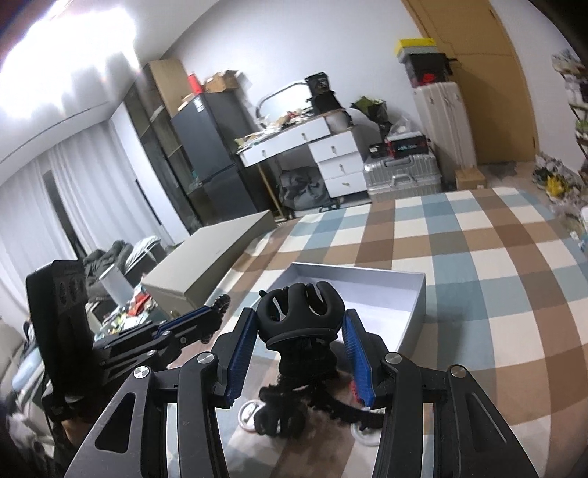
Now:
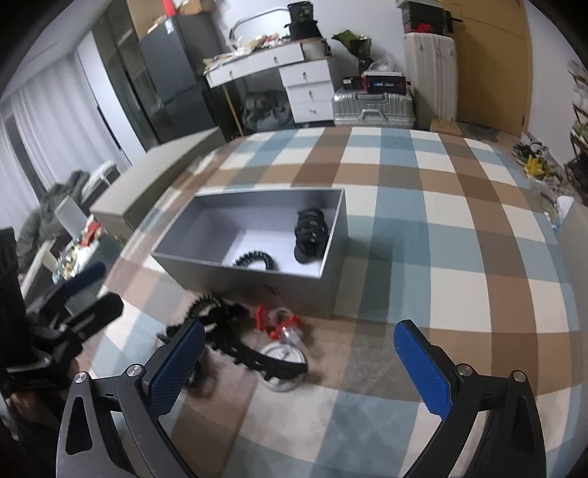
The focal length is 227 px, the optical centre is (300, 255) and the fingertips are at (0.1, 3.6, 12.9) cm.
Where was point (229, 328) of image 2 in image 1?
[323, 387]
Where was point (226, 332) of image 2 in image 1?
[319, 390]
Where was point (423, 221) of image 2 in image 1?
[475, 280]
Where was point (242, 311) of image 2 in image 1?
[334, 377]
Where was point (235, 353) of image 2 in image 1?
[330, 409]
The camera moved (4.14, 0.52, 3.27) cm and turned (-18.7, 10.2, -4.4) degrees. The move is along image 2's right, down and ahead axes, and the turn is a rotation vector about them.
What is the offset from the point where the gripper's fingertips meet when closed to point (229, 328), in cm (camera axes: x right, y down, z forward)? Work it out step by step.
In image 1: (323, 387)
Lens distortion: too large to triangulate
Depth ≈ 19.3 cm
Right of the camera ≈ -6.6 cm
Down from the camera ≈ 6.7 cm
From the fingertips = (right, down, depth) - fingertips = (-6.6, 6.7, 19.3) - (0.1, 3.6, 12.9) = (-6.7, 3.1, 6.4) cm
Between the fingers? no
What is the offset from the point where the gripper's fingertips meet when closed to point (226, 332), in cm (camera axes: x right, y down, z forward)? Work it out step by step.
In image 1: (319, 390)
Lens distortion: too large to triangulate
Depth ≈ 18.6 cm
Right of the camera ≈ -6.7 cm
Down from the camera ≈ 6.9 cm
From the fingertips = (right, down, depth) - fingertips = (-6.7, 6.9, 18.6) - (0.1, 3.6, 12.9) = (-6.8, 3.3, 5.7) cm
Between the fingers? no
